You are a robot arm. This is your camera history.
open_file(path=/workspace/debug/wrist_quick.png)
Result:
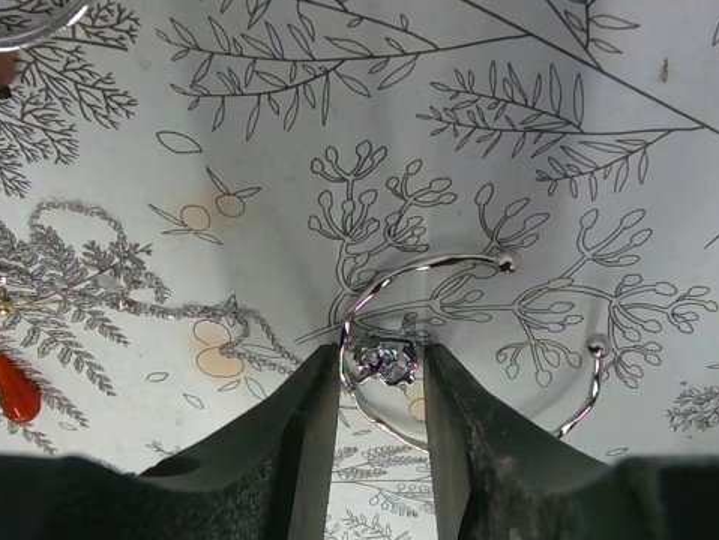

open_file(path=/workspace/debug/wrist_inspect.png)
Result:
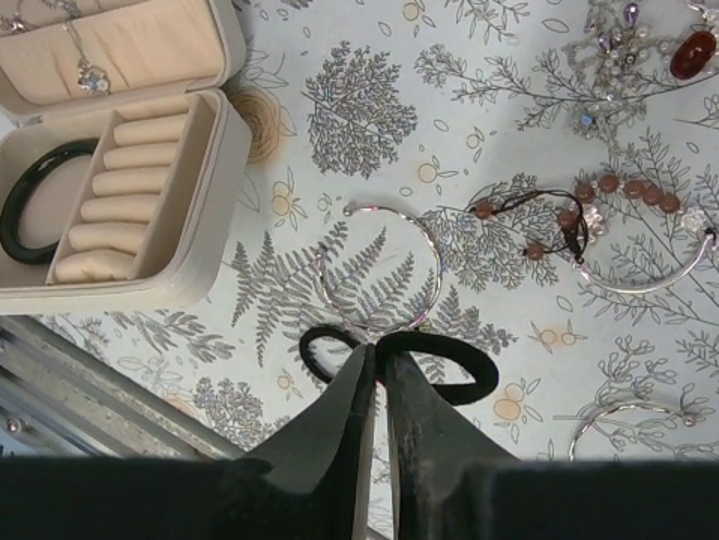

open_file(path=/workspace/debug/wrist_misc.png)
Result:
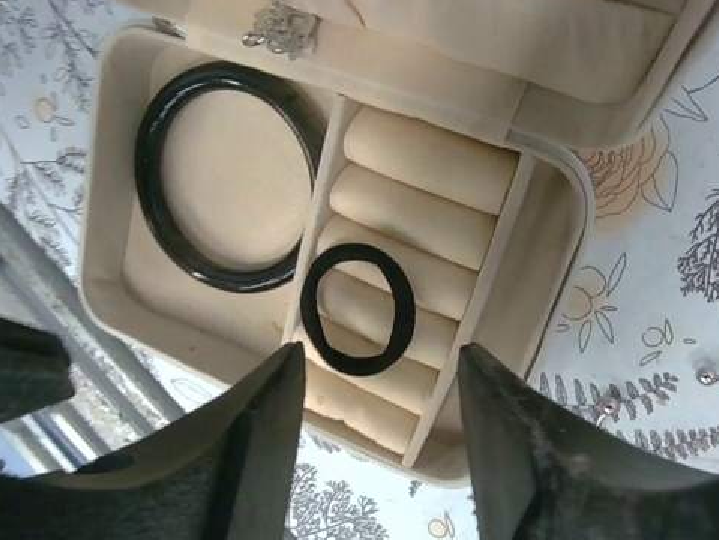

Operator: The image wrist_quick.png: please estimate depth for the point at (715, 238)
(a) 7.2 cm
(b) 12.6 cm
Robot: (b) 12.6 cm
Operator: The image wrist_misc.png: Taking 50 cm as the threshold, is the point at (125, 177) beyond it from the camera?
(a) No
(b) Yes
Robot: (a) No
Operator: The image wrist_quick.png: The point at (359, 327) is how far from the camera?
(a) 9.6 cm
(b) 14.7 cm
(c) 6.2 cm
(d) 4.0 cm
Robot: (b) 14.7 cm
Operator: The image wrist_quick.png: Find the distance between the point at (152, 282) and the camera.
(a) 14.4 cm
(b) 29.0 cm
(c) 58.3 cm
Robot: (a) 14.4 cm
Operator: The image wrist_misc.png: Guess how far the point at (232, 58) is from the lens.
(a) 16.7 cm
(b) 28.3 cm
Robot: (a) 16.7 cm
